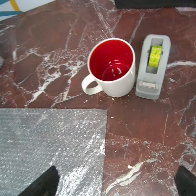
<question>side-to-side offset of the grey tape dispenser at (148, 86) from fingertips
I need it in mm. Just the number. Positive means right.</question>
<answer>+60</answer>
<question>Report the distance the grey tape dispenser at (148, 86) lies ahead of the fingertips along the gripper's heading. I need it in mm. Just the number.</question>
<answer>156</answer>
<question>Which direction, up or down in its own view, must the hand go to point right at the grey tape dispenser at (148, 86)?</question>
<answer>up</answer>
